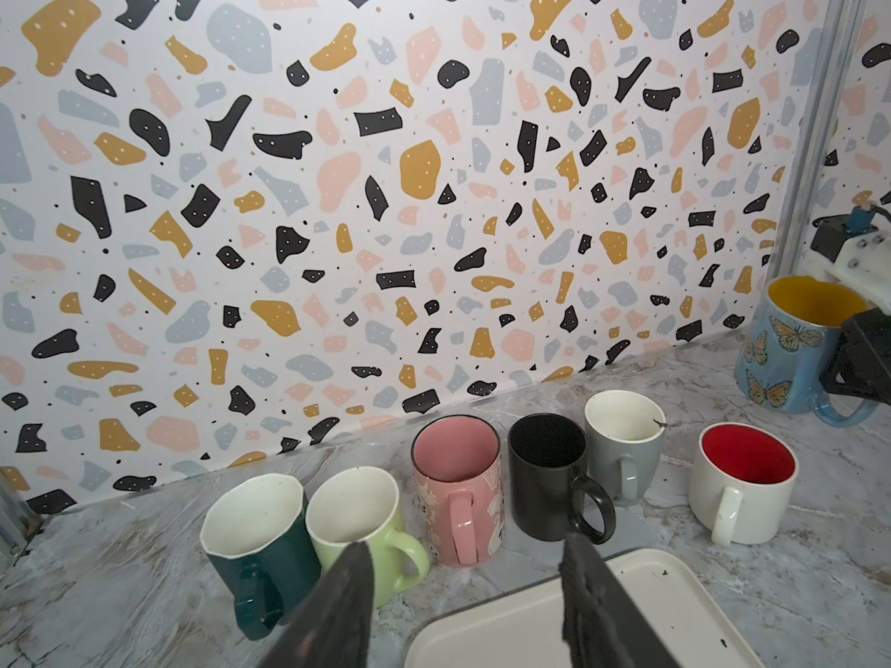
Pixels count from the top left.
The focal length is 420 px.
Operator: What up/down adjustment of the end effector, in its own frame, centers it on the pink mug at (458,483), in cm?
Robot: down: 19.4 cm
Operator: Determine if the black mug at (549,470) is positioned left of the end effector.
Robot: no
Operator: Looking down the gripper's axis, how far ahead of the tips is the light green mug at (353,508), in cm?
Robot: 23.9 cm
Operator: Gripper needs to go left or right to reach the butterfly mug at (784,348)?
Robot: right
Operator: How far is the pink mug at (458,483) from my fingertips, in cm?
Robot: 28.7 cm
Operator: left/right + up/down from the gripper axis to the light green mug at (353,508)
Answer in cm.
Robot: left: 11.0 cm / down: 25.2 cm
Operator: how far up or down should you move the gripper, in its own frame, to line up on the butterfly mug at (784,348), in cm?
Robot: down: 11.1 cm
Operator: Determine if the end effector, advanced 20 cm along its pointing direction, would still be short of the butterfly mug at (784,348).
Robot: yes
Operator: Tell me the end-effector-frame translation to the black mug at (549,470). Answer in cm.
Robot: right: 8.1 cm / down: 21.0 cm / forward: 24.1 cm
